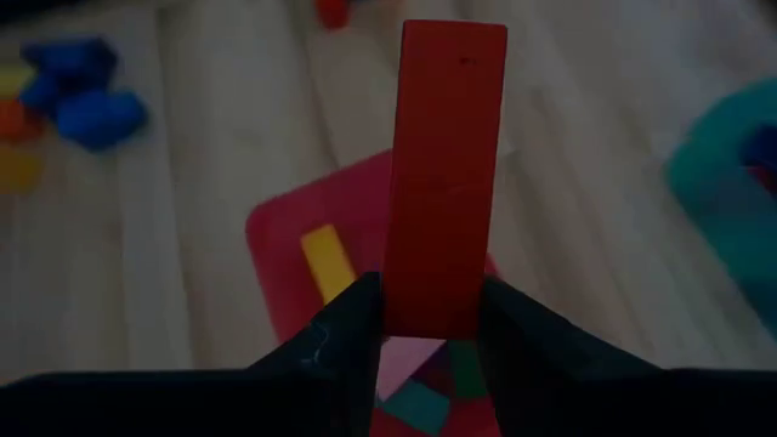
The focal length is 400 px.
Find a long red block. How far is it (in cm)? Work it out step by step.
Location: (452, 71)
Edge pixels: (392, 175), (491, 183)
Size in the image = √((491 - 392)² + (183 - 175)²) = 99 px
True size ≈ 2.3 cm
Depth = focal length · true size / size in the image = 400 · 2.3 / 99 = 9.3 cm
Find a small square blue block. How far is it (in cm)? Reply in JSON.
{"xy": [417, 404], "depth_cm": 24.0}
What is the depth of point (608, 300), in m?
0.265
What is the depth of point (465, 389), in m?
0.241
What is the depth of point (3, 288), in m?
0.311
